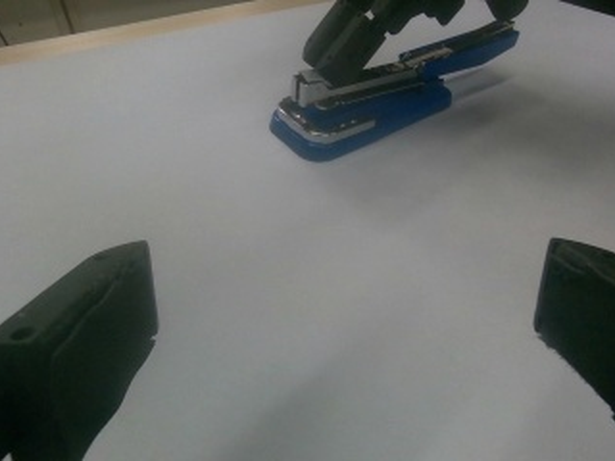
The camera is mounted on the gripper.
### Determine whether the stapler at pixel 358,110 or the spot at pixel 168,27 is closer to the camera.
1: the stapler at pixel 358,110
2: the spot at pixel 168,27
1

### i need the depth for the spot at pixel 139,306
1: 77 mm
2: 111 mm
1

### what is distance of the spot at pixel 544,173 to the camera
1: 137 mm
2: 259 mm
2

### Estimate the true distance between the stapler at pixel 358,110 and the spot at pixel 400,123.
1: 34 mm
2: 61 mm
1

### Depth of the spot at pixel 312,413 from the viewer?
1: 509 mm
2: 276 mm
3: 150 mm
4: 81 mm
3

